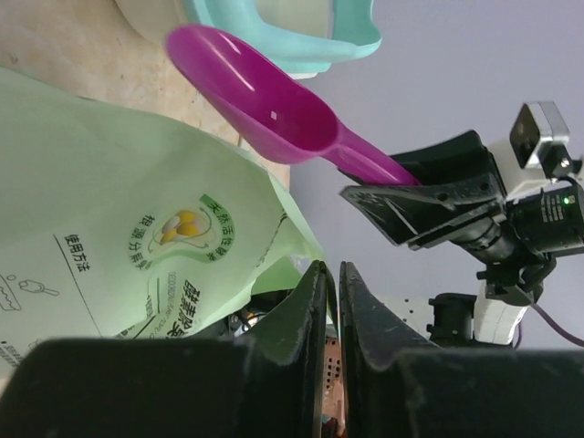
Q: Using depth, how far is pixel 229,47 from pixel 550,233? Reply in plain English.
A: Straight line: 307 mm.
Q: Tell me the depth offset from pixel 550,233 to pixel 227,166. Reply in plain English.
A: My estimate is -168 mm.
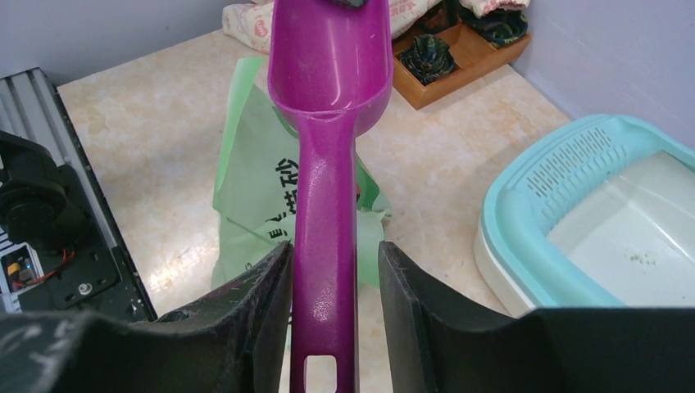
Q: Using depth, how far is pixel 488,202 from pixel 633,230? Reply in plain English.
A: Straight line: 289 mm.
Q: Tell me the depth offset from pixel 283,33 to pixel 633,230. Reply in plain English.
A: My estimate is 352 mm.
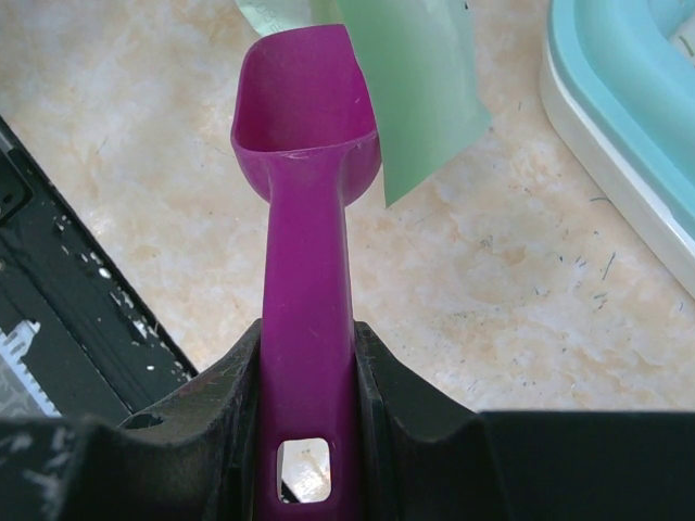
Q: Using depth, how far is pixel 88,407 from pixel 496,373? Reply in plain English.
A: Straight line: 360 mm.
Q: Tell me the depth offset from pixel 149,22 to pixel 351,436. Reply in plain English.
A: My estimate is -316 mm.
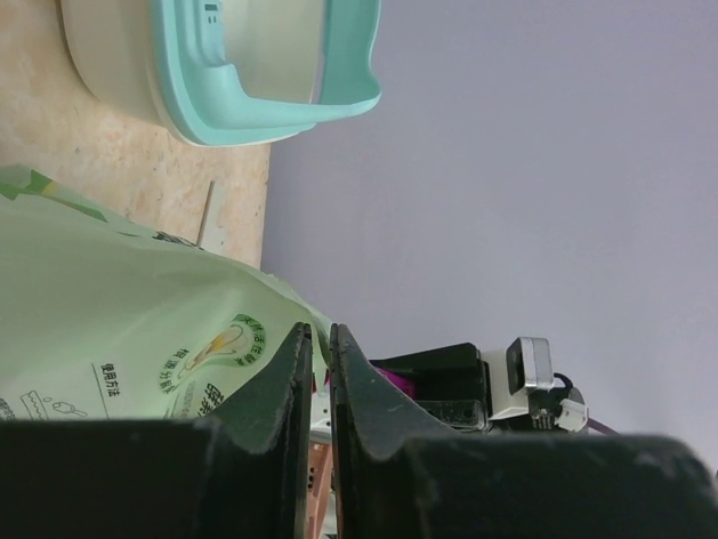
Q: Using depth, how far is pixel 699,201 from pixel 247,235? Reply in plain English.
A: Straight line: 767 mm.
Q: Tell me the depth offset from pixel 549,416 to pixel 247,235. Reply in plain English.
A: My estimate is 404 mm.
